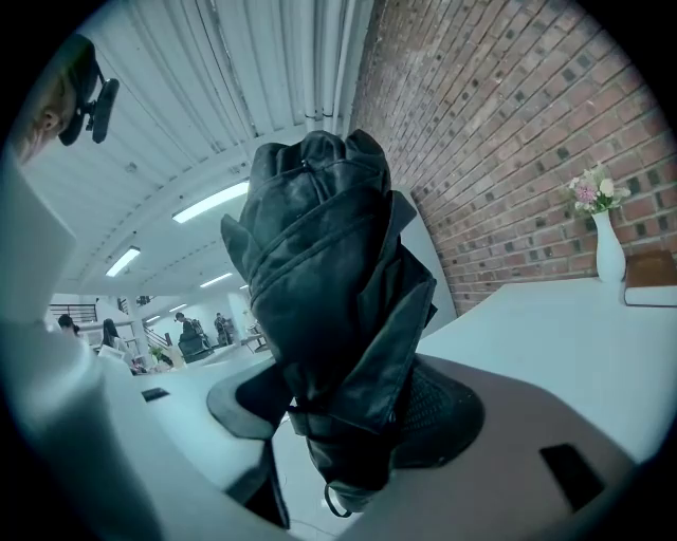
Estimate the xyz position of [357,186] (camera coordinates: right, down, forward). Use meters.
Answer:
(0.008, -0.038, 0.065)

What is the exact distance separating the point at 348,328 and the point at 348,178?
0.067m

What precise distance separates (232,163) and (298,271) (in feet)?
7.659

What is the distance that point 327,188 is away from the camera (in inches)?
2.63

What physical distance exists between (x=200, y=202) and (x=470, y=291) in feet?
9.404

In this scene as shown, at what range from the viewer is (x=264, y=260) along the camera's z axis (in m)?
0.065

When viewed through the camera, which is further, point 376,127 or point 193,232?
point 193,232

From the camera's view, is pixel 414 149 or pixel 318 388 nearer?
pixel 318 388

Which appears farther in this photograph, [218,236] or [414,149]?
[218,236]

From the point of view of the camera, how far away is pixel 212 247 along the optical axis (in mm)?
3381

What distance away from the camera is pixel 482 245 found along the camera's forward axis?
64.9 centimetres

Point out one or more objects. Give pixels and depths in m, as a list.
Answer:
- umbrella [328,306]: 0.064 m

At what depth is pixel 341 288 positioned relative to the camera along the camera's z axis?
0.064 m

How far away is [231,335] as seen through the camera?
15.977 ft

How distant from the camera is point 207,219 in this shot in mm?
2554

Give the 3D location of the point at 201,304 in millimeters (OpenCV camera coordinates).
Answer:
(-5088, 1189, 4773)

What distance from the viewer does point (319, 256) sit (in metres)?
0.062

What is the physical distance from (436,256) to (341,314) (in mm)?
1074
